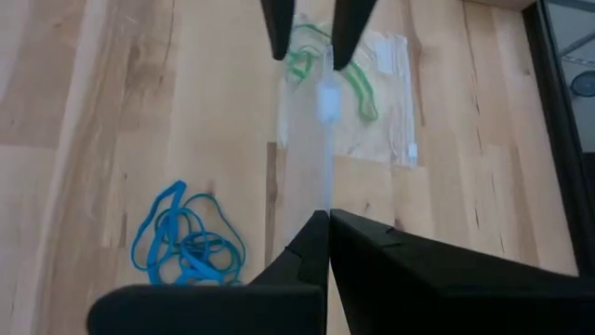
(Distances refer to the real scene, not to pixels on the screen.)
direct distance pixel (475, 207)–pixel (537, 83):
0.210 m
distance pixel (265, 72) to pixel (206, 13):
0.088 m
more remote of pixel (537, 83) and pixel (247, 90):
pixel (537, 83)
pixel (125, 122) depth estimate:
0.269 m
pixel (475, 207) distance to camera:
0.331 m
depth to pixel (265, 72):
0.312 m
